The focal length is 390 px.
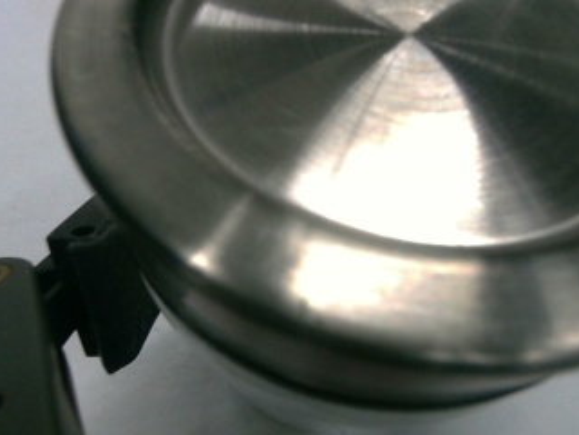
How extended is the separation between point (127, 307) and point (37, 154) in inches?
4.44

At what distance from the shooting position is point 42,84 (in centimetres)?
18.2

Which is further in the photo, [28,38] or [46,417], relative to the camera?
[28,38]

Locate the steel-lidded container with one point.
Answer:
(404, 182)

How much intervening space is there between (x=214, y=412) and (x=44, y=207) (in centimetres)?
9.8

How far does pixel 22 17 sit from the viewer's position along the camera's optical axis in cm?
20.1

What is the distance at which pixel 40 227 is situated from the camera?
5.81 inches

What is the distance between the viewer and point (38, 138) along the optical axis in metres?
0.167

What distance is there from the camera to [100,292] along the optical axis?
79 mm

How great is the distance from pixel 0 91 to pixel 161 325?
132 mm

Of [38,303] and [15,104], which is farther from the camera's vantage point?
[15,104]

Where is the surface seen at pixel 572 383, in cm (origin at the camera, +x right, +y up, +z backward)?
(9.0, -5.3, -11.8)

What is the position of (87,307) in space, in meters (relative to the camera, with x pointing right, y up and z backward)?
(-0.039, -0.018, -0.080)

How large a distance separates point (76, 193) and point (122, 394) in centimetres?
7.7

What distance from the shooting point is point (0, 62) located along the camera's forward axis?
7.34 inches

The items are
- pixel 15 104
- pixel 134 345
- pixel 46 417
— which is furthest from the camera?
pixel 15 104

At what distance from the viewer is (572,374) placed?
0.392ft

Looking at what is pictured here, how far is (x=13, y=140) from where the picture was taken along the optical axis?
0.547ft
